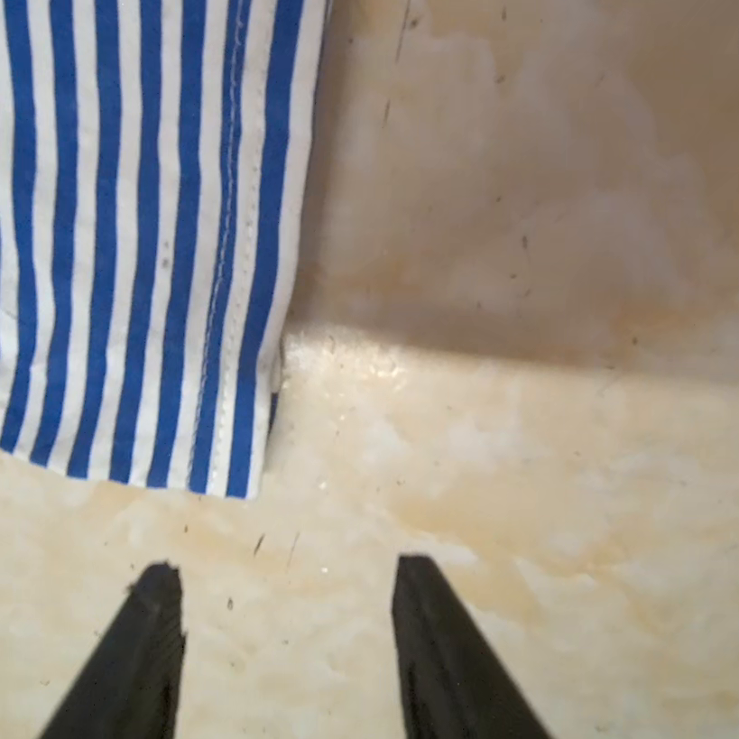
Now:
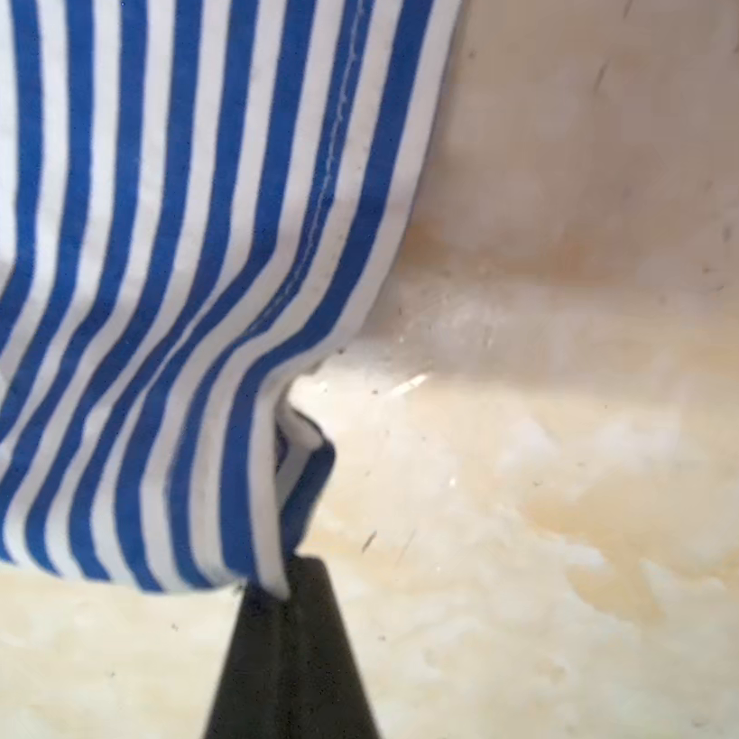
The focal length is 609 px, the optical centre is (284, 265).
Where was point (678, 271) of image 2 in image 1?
[487, 278]
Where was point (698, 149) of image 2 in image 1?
[483, 169]
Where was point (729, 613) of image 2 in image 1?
[604, 609]
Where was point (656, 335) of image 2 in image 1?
[480, 338]
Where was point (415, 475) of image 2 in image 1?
[289, 478]
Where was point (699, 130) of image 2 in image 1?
[481, 152]
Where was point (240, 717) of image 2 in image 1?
on the gripper
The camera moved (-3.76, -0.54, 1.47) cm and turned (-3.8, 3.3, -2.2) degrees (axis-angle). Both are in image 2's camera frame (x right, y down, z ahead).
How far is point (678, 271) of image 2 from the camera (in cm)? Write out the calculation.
Match in image 1: (487, 278)
Lens distortion: small
Corrected for the turn = (487, 278) rotated by (3.8, -3.3, 2.2) degrees = (449, 245)
Shift in x = 449 − 678 = -229 px
Pixels from centre = 449 − 284 = 165 px
Depth = (focal length × move right − pixels from centre × move ahead) ÷ shift = (609 × (-3.76) − 165 × 1.47) ÷ (-229) = (-2289.84 − 242.55) ÷ (-229) = -2532.39 ÷ (-229) = 11.1 cm
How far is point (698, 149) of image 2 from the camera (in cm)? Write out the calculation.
Match in image 1: (483, 169)
Lens distortion: small
Corrected for the turn = (483, 169) rotated by (3.8, -3.3, 2.2) degrees = (451, 136)
Shift in x = 451 − 698 = -247 px
Pixels from centre = 451 − 284 = 167 px
Depth = (focal length × move right − pixels from centre × move ahead) ÷ shift = (609 × (-3.76) − 167 × 1.47) ÷ (-247) = (-2289.84 − 245.49) ÷ (-247) = -2535.33 ÷ (-247) = 10.3 cm
